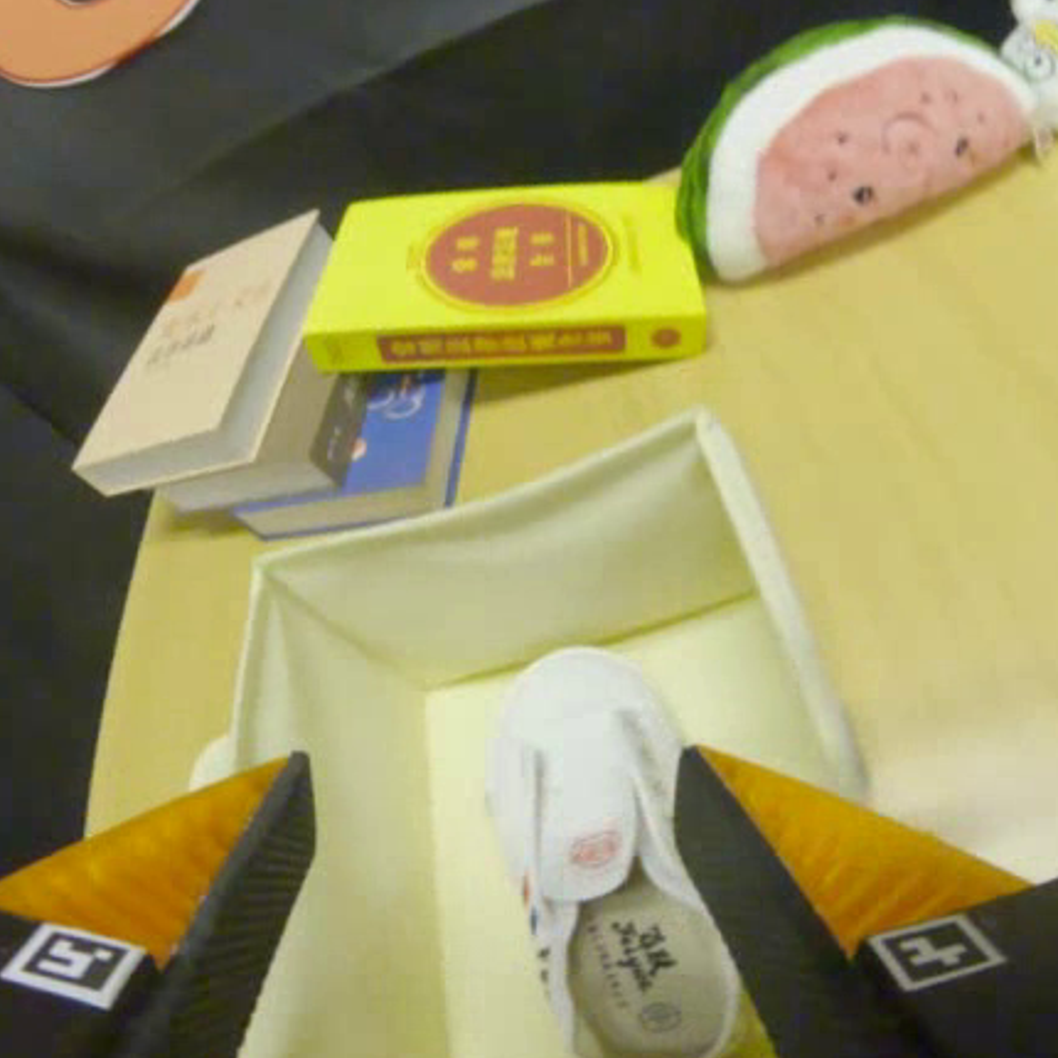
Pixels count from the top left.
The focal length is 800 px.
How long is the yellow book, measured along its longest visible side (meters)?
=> Approximately 0.257 metres
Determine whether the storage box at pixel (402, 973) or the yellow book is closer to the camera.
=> The storage box
